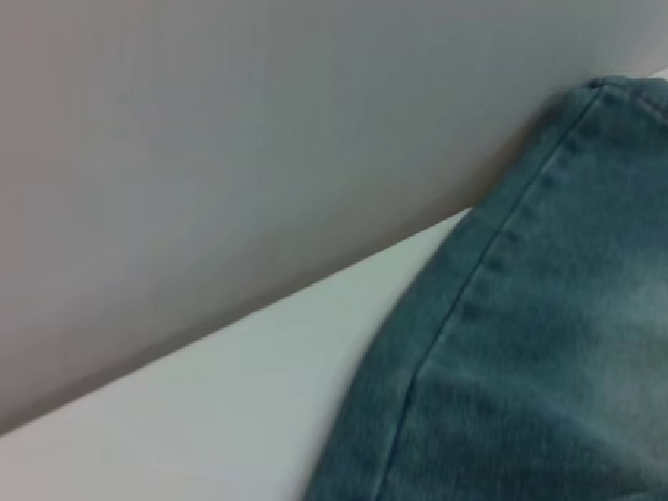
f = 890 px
**Question:** how far is it point (156, 235) to point (545, 391)
(in inches) No need to be exact.
**Answer:** That's roughly 5 in.

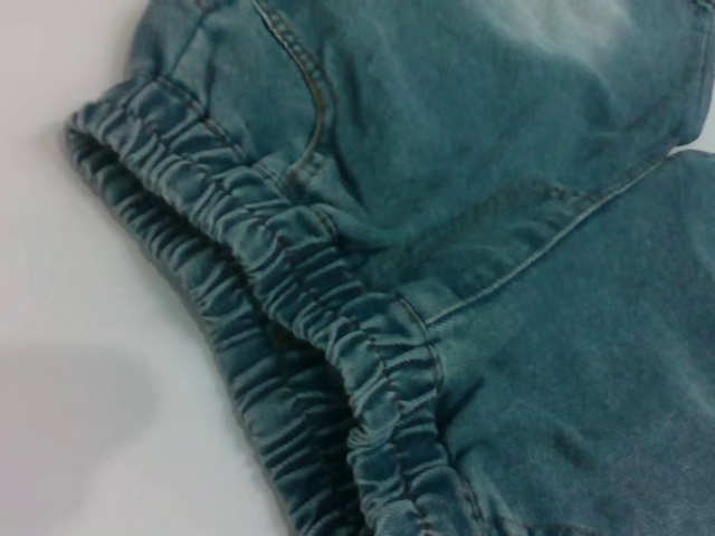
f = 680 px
**Question:** how far is it point (295, 107) to point (145, 202)
(in inches) No need to be exact.
**Answer:** That's roughly 3 in.

